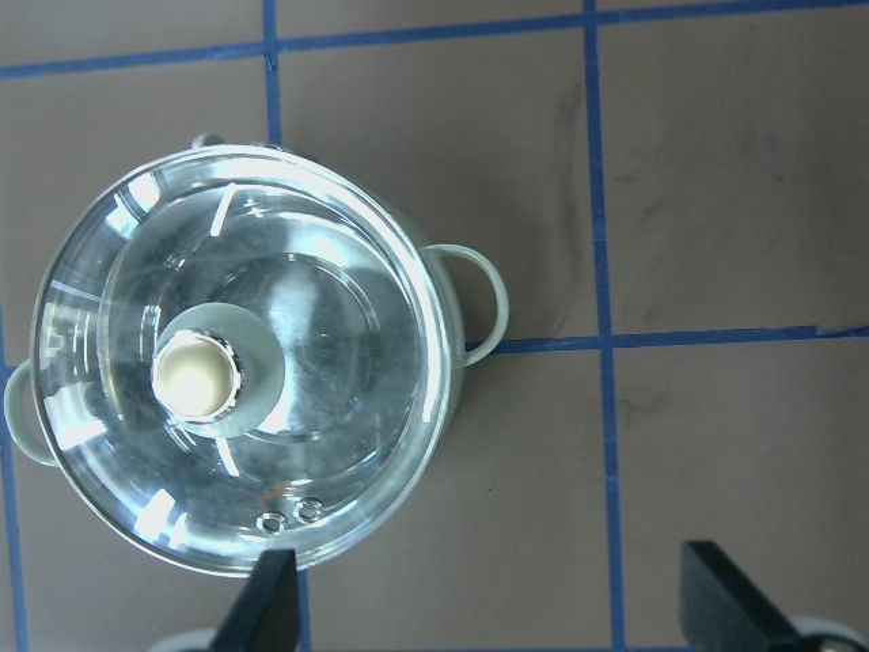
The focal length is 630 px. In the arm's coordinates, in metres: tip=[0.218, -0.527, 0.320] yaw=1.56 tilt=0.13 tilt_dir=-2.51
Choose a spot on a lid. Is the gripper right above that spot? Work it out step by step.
Lid: at (242, 345)
Going straight down, the gripper lands at: (489, 407)
Error right in the picture ≈ -0.120 m
Error up in the picture ≈ 0.052 m
Picture right, in the arm's axes = (cos(yaw), sin(yaw)) = (cos(1.56), sin(1.56)) = (0.011, 1.000)
Picture up, in the arm's axes = (-sin(yaw), cos(yaw)) = (-1.000, 0.011)
Move = error right · picture right + error up · picture up = -0.120 · (0.011, 1.000) + 0.052 · (-1.000, 0.011) = (-0.053, -0.119) m
Target = tip + move = (0.218, -0.527) + (-0.053, -0.119) = (0.165, -0.646) m
Length of the move = √((-0.053)² + (-0.119)²) = 0.130 m
Lined up (within 0.02 m)? 0.130 ≥ 0.02, so no
